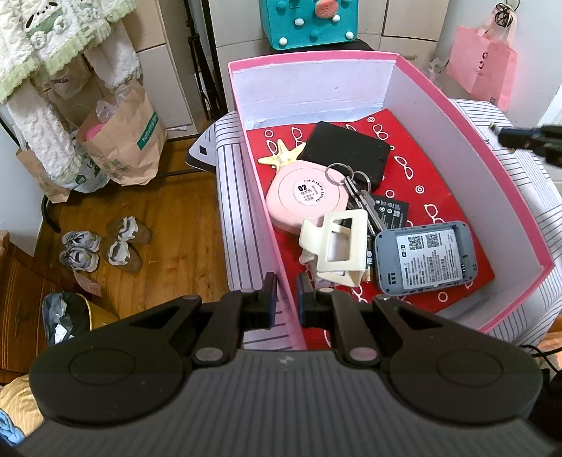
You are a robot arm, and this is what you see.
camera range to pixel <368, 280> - 21 cm
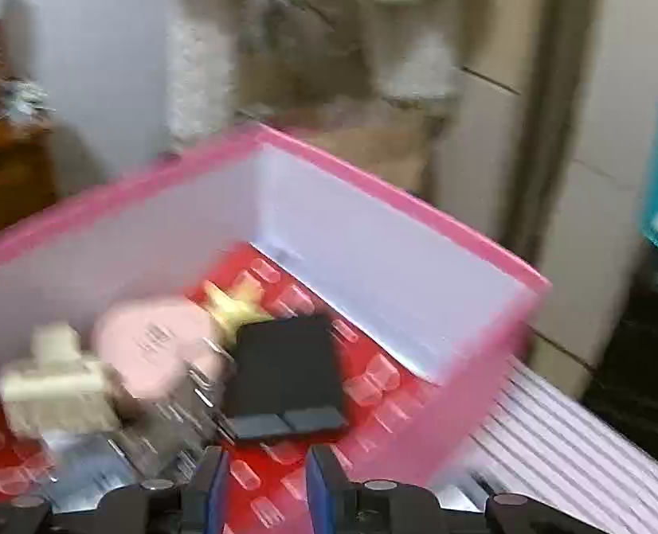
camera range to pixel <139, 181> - 33 cm
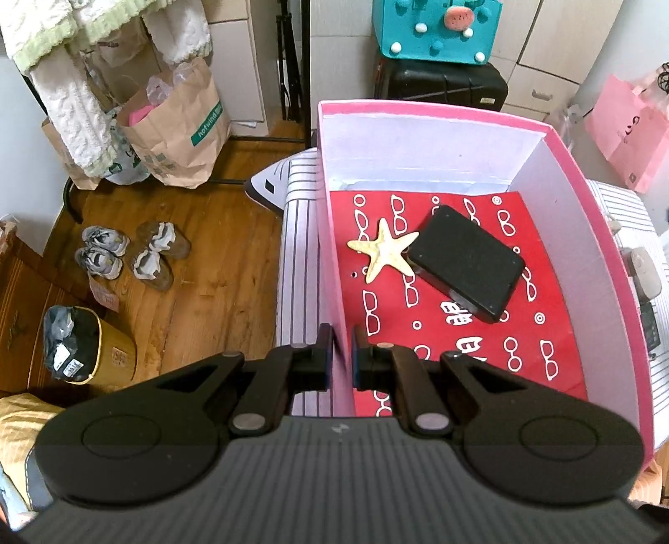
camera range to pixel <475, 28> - 56 cm
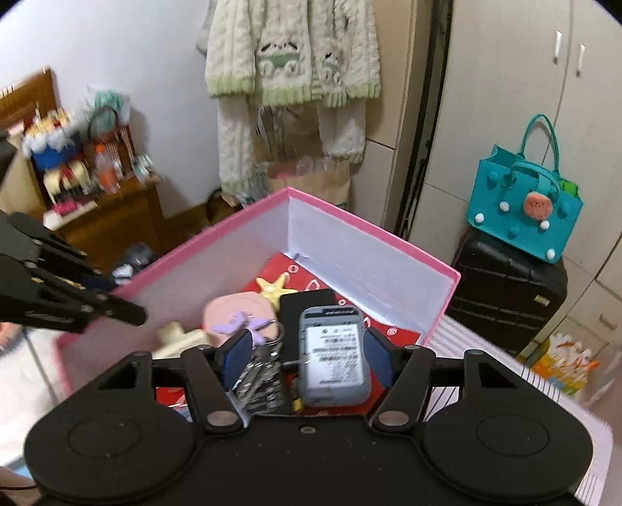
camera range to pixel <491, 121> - 64 cm
